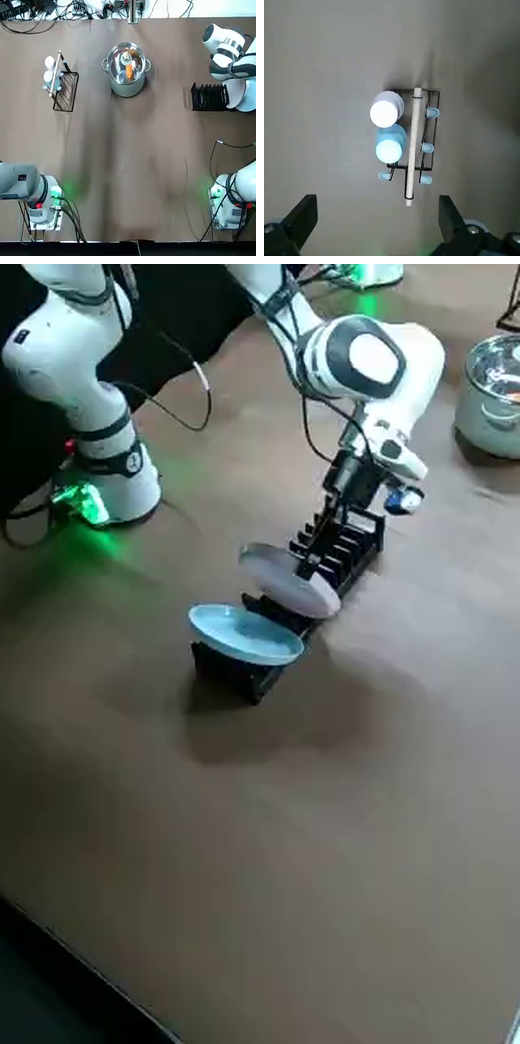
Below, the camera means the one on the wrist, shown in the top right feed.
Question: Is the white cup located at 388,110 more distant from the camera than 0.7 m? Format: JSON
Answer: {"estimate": false}

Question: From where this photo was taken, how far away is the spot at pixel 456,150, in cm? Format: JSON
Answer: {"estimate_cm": 59.1}

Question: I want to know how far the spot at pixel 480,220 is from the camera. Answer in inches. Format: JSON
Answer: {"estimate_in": 24.9}

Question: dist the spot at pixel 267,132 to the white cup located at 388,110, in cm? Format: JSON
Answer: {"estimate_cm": 41.9}

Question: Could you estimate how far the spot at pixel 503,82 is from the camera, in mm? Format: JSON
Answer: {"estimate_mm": 544}

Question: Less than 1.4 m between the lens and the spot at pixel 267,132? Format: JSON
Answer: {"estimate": true}

